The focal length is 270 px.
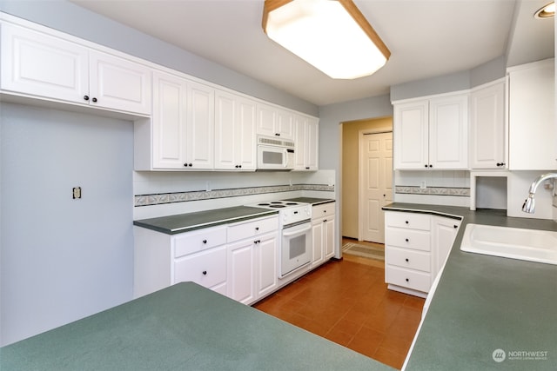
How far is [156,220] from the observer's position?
7.85ft

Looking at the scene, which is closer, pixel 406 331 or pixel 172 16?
pixel 172 16

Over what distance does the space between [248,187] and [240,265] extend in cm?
120

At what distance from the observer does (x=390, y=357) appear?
198 cm

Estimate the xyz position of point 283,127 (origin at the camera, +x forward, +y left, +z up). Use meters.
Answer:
(3.58, -0.06, 0.78)

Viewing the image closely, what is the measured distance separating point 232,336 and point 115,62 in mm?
2119

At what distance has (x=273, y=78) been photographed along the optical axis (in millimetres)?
3129

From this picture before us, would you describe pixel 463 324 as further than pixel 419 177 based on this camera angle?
No

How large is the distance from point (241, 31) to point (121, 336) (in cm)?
215

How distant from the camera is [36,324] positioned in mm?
1854

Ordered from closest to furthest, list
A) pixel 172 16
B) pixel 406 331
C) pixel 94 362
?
1. pixel 94 362
2. pixel 172 16
3. pixel 406 331

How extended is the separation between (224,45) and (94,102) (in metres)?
1.14

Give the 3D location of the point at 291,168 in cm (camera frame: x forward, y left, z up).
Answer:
(373, -19, 24)

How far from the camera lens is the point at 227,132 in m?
2.82

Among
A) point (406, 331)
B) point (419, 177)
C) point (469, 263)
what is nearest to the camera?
point (469, 263)

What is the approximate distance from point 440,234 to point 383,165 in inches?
97.6

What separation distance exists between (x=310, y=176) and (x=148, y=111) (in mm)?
2829

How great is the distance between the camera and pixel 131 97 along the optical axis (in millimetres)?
2062

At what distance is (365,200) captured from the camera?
207 inches

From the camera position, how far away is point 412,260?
9.73 feet

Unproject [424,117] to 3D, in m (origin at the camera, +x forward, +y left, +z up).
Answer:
(3.16, -1.71, 0.80)

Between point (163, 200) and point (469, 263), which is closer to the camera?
point (469, 263)

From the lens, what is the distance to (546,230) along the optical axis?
6.00ft
